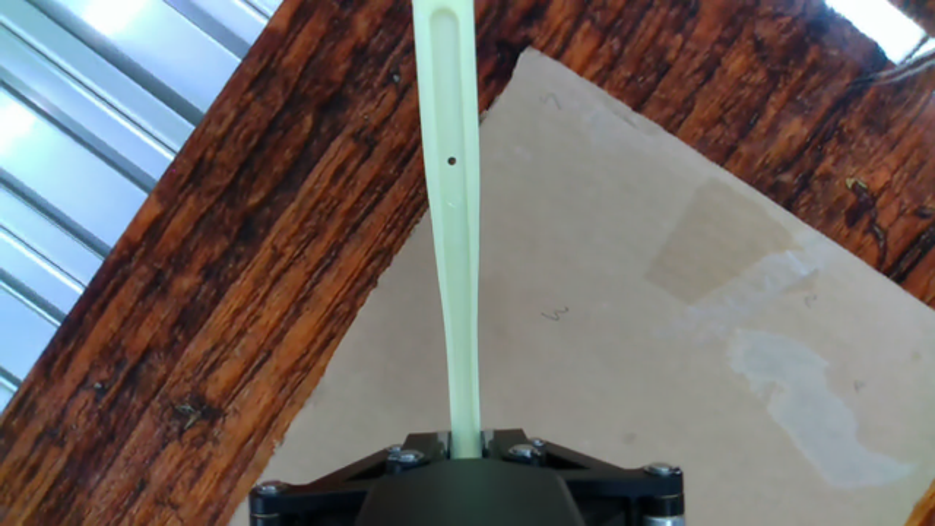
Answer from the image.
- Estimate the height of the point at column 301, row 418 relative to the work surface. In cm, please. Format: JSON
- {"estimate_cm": 0.0}
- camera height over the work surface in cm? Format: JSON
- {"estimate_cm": 32.1}
